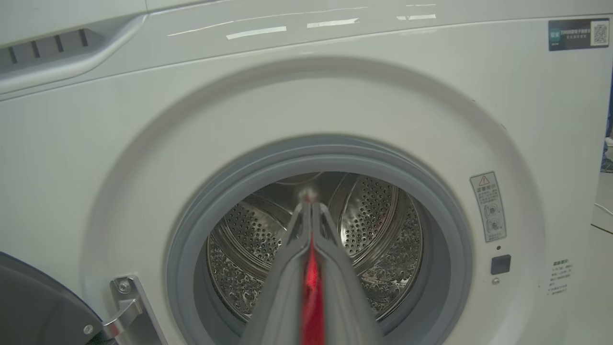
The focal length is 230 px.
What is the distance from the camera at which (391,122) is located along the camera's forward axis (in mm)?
205

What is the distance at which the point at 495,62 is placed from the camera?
18.9 centimetres

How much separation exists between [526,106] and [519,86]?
20 mm

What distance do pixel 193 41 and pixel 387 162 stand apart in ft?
0.613

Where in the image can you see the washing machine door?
(33, 306)

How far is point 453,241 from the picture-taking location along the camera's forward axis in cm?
24.0

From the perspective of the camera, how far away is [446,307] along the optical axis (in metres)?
0.258

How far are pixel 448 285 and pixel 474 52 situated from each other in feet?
0.750

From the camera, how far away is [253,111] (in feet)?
0.642

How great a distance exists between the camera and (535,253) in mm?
235

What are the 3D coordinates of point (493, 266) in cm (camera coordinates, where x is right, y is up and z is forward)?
(20.3, -9.0, 25.1)

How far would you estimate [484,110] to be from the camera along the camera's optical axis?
7.85 inches

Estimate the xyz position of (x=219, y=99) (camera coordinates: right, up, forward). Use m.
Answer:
(-0.072, 0.069, 0.190)

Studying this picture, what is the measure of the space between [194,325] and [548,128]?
0.400 m

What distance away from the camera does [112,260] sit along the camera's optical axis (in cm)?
21.3
